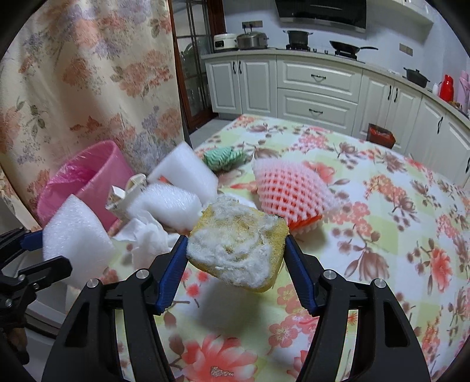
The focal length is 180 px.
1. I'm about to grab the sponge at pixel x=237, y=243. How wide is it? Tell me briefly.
My estimate is 2.5 inches.
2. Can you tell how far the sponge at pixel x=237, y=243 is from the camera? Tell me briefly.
Depth: 4.3 inches.
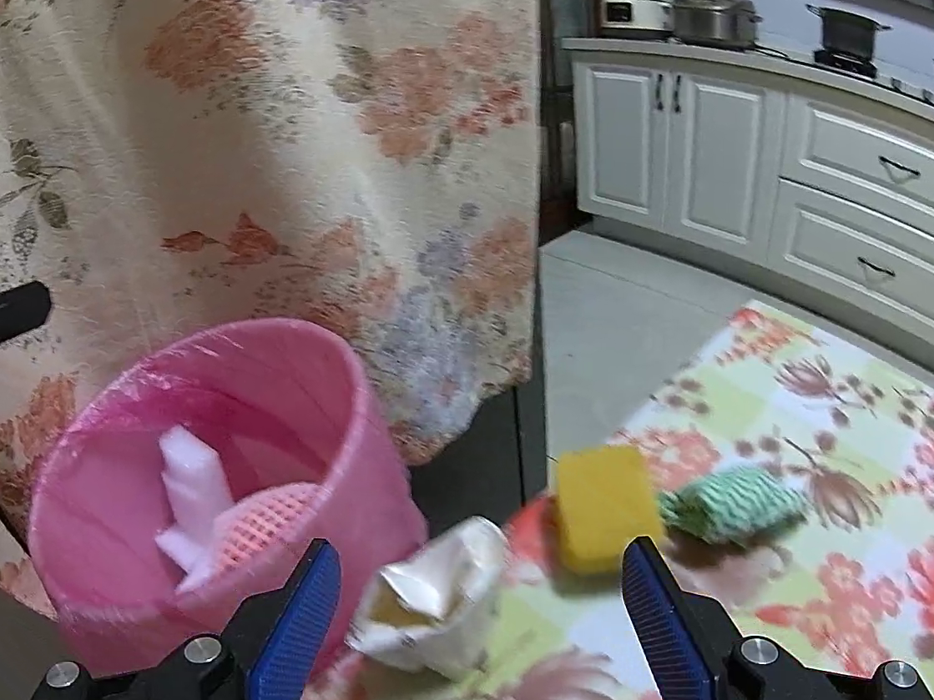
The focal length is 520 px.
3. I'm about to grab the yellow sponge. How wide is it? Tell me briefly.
My estimate is 2.0 inches.
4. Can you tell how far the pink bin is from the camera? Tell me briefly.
Depth: 14.7 inches.
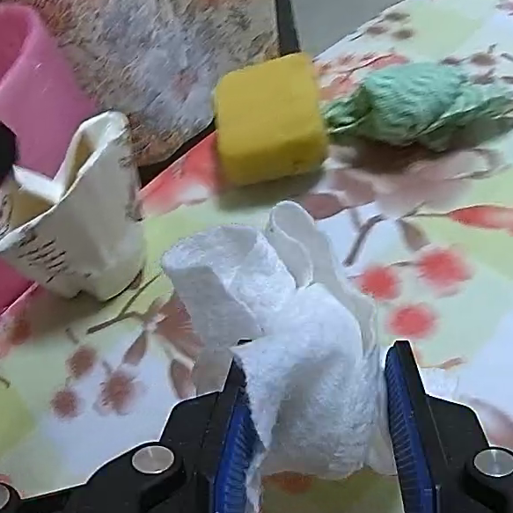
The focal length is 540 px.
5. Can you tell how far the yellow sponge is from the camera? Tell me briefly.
Depth: 9.3 inches.
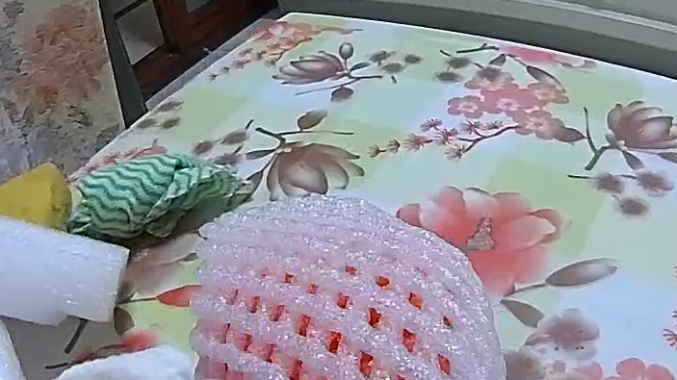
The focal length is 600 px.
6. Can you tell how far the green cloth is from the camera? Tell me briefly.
Depth: 10.7 inches.
